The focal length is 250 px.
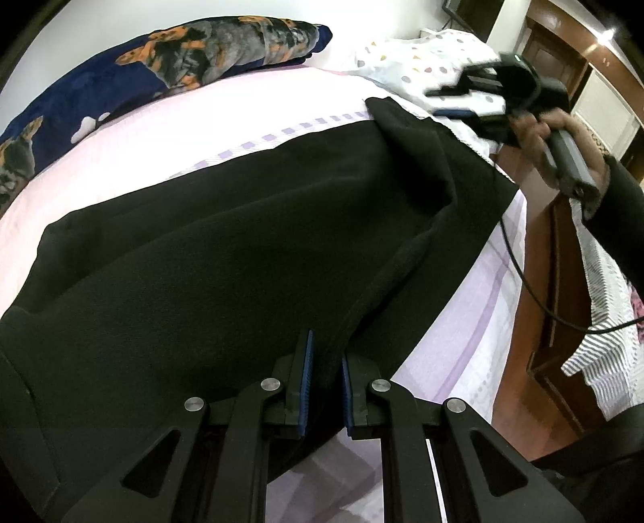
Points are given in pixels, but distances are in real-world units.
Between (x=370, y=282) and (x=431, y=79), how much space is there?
825mm

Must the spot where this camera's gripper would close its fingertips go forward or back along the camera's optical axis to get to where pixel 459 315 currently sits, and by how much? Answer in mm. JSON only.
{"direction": "forward", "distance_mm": 24}

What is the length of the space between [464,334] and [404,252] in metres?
0.073

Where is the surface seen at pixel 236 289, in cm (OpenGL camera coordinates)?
(-4.6, -0.9, -12.6)

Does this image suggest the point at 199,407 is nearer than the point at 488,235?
Yes

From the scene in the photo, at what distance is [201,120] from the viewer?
233 millimetres

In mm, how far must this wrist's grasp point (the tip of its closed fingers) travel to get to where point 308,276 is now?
34

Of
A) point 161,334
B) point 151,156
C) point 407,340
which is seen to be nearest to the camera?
point 161,334

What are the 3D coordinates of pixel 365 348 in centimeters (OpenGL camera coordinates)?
(2.3, -4.1, -12.6)

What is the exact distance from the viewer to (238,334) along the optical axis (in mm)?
115

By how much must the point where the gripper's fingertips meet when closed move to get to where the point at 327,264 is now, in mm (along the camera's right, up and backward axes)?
(3, 39, -13)

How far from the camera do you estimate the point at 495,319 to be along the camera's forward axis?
6.24 inches

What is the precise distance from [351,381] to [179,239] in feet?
0.415

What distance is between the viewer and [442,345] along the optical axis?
5.57 inches

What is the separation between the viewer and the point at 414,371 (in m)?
0.130

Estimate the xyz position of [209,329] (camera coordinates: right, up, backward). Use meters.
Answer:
(-0.057, -0.029, -0.113)

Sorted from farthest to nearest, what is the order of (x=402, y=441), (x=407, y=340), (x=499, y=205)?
(x=499, y=205) > (x=407, y=340) > (x=402, y=441)

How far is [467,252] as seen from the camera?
18.1cm

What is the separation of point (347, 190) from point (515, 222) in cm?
23.6

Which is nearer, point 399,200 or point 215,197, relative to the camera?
point 215,197

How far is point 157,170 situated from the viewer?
181mm

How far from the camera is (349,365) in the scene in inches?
3.57

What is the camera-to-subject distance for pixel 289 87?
32.1 centimetres

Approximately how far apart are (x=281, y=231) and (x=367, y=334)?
0.078 meters

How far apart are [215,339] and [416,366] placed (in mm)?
113

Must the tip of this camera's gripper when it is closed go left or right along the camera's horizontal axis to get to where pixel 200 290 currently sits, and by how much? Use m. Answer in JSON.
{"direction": "left", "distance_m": 0.066}
